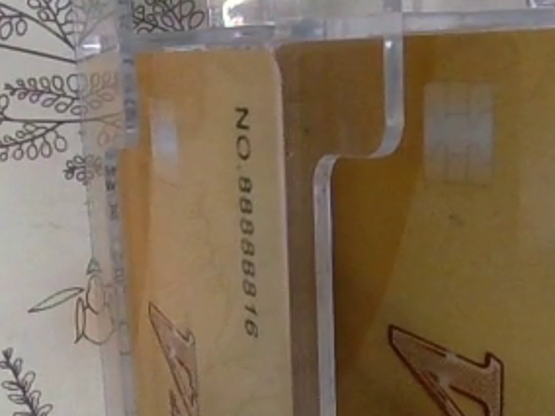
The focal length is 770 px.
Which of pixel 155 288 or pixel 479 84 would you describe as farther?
pixel 155 288

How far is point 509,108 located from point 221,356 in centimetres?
4.5

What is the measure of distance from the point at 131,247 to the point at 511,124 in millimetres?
62

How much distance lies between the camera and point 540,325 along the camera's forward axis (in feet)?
0.259

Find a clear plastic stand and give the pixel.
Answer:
[352,8]

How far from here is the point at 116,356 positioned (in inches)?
5.07

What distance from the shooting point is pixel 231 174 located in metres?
0.085

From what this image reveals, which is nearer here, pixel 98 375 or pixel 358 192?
pixel 358 192

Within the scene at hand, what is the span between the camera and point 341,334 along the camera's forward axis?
10.1cm

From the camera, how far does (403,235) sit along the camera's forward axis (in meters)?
0.090

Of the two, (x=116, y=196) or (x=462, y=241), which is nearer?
(x=462, y=241)

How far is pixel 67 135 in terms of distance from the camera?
120 millimetres

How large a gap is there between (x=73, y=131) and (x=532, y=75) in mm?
73

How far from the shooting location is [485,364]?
8.5 cm

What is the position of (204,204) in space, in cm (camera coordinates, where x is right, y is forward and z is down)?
(-0.9, 9.2, 0.0)

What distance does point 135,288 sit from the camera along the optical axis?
0.117 meters

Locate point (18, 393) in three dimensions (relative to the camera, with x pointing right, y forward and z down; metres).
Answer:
(-0.044, 0.126, 0.031)
